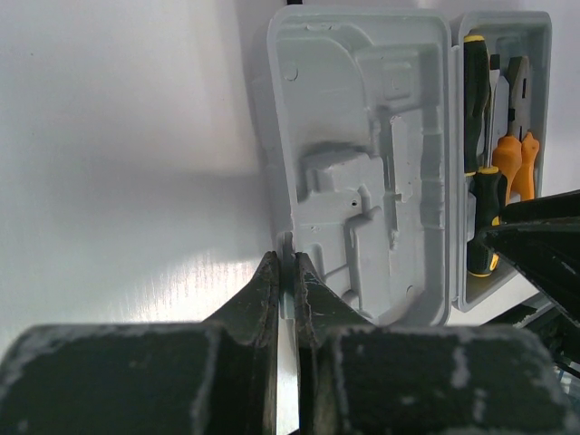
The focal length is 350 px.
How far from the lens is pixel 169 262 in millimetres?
149

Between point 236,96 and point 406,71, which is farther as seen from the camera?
point 406,71

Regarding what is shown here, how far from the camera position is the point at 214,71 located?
0.477ft

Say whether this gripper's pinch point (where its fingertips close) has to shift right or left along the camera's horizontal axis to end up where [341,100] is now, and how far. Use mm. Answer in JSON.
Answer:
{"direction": "right", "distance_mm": 27}

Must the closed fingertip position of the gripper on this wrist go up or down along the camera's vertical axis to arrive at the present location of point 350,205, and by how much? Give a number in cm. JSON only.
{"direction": "up", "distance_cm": 2.5}

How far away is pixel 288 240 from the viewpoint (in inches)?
6.61

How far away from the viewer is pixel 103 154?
12.8 centimetres

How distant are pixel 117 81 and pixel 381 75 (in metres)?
0.13

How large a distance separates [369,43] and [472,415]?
0.591 feet

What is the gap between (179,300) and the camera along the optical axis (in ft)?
0.51

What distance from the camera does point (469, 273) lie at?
271 millimetres

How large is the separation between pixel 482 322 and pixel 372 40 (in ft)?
0.92

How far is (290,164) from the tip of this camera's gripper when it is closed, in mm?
46

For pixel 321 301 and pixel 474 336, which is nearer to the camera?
pixel 474 336

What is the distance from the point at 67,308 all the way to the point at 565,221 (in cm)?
25.1

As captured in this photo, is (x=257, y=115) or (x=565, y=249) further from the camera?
(x=565, y=249)

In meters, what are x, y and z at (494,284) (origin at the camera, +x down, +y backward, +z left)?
(0.053, -0.282, -0.163)

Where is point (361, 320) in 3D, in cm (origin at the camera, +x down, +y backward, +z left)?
(2.4, -8.4, -1.6)

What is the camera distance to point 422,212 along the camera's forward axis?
0.744 ft

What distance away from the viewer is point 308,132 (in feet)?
0.57

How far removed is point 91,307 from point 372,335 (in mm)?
135

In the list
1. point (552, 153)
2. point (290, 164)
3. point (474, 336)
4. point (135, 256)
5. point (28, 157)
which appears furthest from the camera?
point (552, 153)

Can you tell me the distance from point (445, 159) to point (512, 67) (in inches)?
4.02

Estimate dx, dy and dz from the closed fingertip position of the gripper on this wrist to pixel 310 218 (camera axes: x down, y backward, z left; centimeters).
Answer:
(-1.8, -2.9, -1.1)

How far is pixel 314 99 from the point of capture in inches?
6.70

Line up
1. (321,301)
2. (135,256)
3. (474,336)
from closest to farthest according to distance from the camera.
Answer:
(474,336), (321,301), (135,256)

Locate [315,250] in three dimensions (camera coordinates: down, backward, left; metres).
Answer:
(0.017, -0.183, -0.012)
